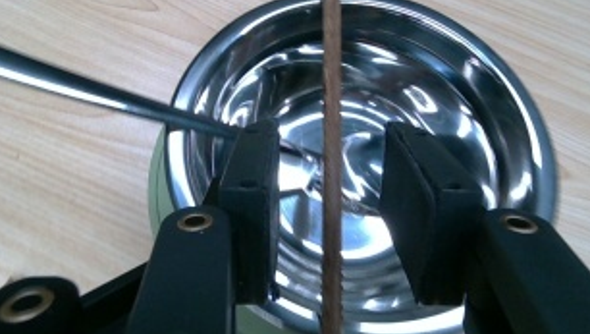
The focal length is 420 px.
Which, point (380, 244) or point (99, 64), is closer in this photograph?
point (380, 244)

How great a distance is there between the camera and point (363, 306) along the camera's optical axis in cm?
13.1

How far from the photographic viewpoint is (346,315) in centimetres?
12.5

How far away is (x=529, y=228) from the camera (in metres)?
0.070

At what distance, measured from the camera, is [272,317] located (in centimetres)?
11.1

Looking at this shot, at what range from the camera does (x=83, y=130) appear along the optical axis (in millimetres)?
196

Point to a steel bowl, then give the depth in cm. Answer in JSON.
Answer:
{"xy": [469, 105], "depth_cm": 17.2}

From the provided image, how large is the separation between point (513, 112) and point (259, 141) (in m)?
0.114

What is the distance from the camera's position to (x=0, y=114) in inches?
7.74

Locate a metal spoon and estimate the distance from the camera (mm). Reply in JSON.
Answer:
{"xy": [35, 74], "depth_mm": 117}

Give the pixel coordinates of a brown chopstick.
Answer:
(332, 27)

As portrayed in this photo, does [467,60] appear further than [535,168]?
Yes

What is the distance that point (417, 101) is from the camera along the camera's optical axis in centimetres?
18.3

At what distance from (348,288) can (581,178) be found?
0.141 meters

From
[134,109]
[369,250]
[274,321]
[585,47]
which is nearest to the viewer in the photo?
[274,321]

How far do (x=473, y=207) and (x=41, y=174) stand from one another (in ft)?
0.601

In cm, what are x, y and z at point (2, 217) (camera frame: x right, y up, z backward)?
(-12.3, -2.1, -17.8)

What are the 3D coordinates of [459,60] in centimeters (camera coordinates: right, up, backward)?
(6.8, 4.4, -17.0)

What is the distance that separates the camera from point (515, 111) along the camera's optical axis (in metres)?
0.157

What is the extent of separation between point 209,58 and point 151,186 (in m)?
0.066
